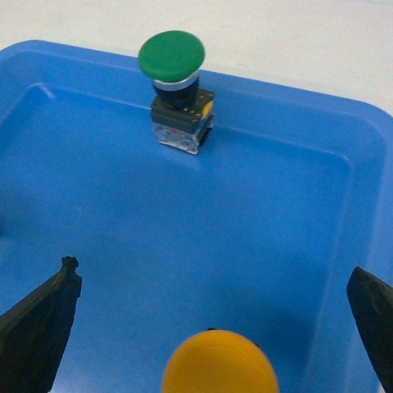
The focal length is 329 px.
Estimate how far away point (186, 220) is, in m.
0.216
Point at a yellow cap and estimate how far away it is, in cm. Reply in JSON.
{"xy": [220, 362], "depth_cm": 10.9}
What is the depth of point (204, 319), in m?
0.187
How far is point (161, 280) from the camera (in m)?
0.200
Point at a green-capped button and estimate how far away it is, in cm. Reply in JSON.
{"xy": [171, 56], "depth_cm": 18.1}
